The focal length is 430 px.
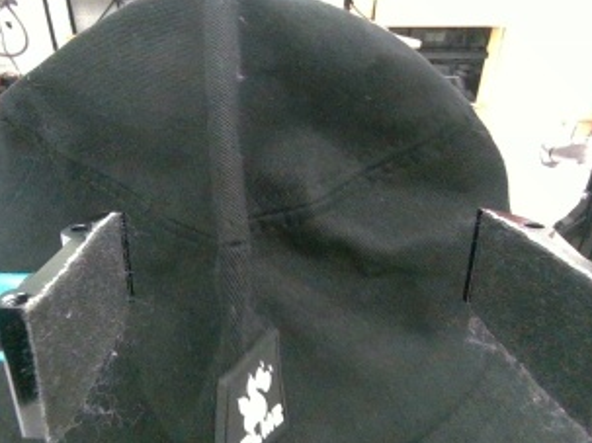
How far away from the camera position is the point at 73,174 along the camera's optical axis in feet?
0.45

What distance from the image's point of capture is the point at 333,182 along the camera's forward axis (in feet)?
0.45

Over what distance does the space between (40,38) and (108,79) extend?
3531 mm

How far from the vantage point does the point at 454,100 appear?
0.14 m

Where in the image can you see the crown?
(251, 149)

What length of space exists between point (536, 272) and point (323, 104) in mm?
74

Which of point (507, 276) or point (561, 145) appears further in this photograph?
point (561, 145)

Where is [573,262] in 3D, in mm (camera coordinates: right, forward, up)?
(47, 78, -7)

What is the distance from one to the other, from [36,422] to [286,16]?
116 mm

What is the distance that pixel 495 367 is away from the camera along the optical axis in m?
0.15

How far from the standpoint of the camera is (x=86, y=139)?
0.13m

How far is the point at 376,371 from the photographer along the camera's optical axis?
0.458 feet

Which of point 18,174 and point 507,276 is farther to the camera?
point 18,174

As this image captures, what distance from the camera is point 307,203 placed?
0.13 meters

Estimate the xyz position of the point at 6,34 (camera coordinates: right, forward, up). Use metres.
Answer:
(-1.993, 2.708, 1.299)

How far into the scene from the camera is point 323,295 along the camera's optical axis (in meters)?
0.14

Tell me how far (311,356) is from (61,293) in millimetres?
84

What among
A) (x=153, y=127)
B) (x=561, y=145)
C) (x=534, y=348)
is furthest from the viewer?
(x=561, y=145)
